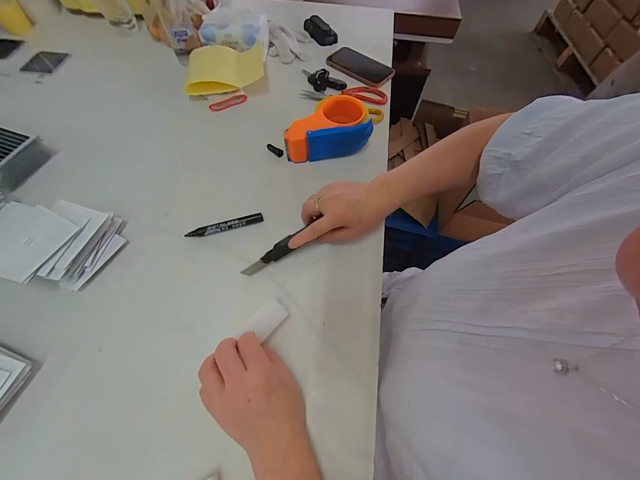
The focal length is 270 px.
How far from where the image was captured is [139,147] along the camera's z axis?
58.9 centimetres

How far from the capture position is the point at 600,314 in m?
0.169

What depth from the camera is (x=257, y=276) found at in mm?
382

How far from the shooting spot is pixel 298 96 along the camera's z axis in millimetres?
579

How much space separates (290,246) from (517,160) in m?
0.296

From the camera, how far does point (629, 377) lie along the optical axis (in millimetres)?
147

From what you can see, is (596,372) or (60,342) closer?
(596,372)

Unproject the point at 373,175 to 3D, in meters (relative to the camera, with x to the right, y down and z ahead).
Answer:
(0.100, -0.120, 0.502)

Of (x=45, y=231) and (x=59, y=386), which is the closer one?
(x=59, y=386)

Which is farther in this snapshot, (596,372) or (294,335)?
(294,335)

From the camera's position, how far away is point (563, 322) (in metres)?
0.185

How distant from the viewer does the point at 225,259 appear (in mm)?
414

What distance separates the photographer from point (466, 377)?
0.225m

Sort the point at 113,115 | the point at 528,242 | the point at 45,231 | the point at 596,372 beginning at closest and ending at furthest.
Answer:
the point at 596,372 < the point at 528,242 < the point at 45,231 < the point at 113,115

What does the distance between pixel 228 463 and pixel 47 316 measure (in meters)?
0.301

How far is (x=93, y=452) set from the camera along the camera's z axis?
0.287 m

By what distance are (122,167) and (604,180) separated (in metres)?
0.762

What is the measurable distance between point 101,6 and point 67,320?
70.4 cm

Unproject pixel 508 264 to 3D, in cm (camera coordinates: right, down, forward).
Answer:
(16.9, 2.2, 24.2)

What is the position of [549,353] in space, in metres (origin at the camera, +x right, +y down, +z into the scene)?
(0.158, 0.078, 0.186)

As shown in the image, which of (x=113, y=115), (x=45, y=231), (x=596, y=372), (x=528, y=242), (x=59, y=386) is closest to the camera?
(x=596, y=372)

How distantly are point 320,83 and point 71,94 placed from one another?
496mm

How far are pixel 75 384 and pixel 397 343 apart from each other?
15.09 inches
